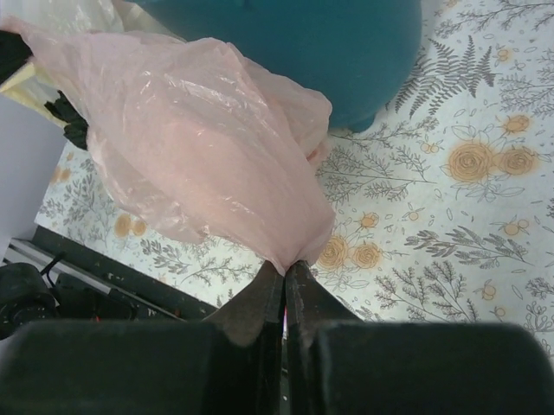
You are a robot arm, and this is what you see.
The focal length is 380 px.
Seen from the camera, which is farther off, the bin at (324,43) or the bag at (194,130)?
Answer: Farther: the bin
